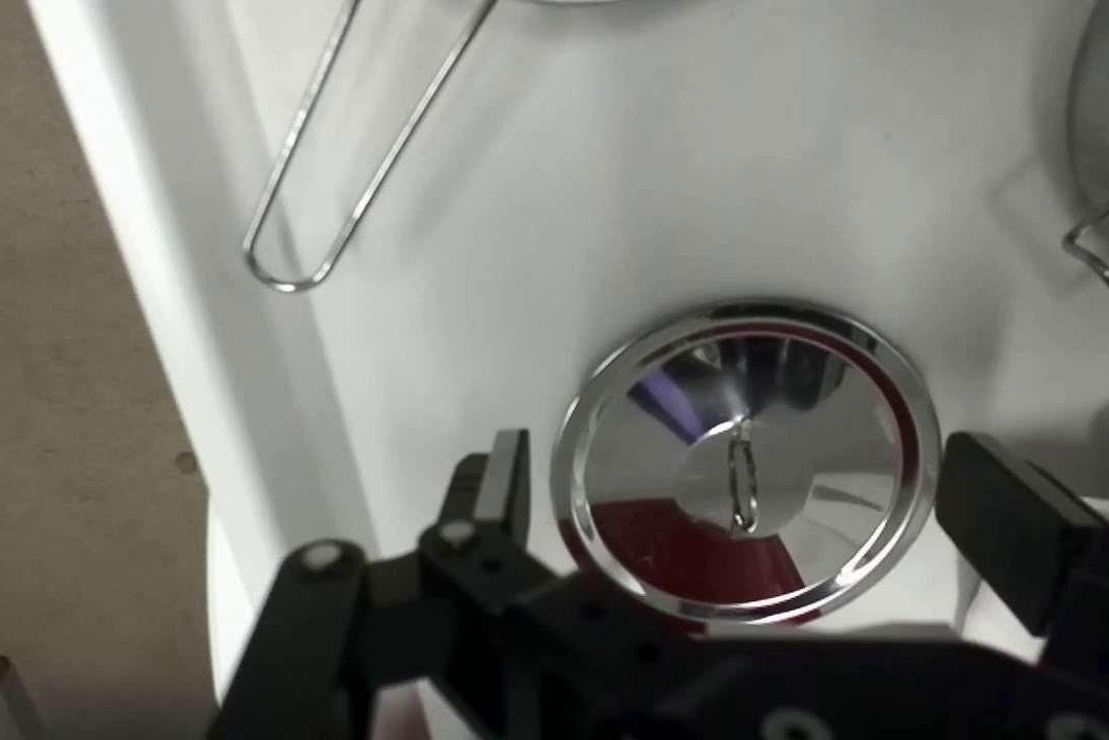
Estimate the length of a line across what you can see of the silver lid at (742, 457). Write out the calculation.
Physical span ≈ 9.9 cm
Edges: (594, 370), (905, 553)
Apparent span = √((905 - 594)² + (553 - 370)²) = 361 px
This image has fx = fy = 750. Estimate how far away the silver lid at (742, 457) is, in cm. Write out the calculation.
Depth = focal length × physical span / apparent span = 750 × 9.9 / 361 = 20.6 cm
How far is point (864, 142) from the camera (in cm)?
17.0
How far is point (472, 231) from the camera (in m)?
0.181
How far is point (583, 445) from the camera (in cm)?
19.6
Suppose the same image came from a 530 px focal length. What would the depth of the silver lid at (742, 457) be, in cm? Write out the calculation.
Depth = focal length × physical span / apparent span = 530 × 9.9 / 361 = 14.5 cm
